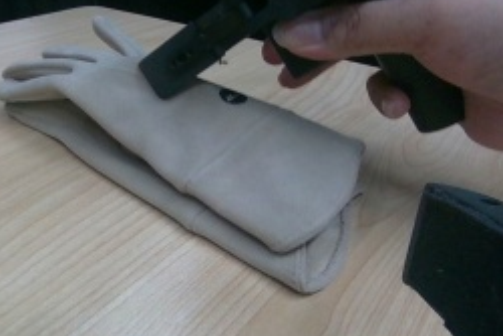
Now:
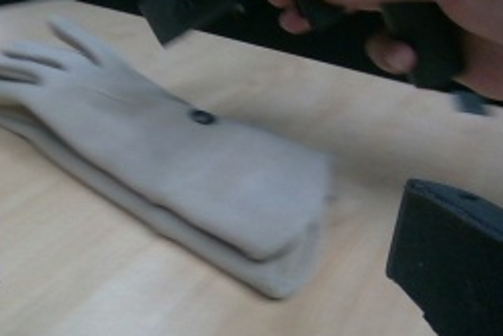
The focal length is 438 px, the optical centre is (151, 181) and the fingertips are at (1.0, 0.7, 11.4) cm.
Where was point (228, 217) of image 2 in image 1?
[251, 206]
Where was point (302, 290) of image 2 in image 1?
[332, 287]
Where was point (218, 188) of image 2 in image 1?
[242, 175]
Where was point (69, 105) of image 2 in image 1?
[104, 92]
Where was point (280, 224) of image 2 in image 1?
[304, 214]
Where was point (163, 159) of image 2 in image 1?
[191, 144]
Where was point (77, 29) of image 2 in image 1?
[112, 27]
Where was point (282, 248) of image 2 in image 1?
[305, 240]
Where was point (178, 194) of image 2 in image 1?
[203, 180]
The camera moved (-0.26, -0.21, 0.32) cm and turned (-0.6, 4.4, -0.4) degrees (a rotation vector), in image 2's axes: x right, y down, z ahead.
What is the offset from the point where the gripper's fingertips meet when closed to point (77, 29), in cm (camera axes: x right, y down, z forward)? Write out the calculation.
Match in image 1: (112, 27)
Lens distortion: small
With the camera's turn undone = (112, 27) rotated by (0.6, -4.4, 0.4) degrees = (79, 20)
Shift in y = 20 - 29 = -9 px, too small to triangulate
Estimated depth ≈ 29.0 cm
Right of the camera = (x - centre x) × depth / focal length = (77 - 151) × 29.0 / 438 = -4.9 cm
Down from the camera = (y - centre y) × depth / focal length = (29 - 181) × 29.0 / 438 = -10.1 cm
Offset = (right, down, depth) - fingertips = (-4.9, -10.1, 29.0) - (1.0, 0.7, 11.4) = (-5.9, -10.8, 17.6) cm
Between the fingers? no
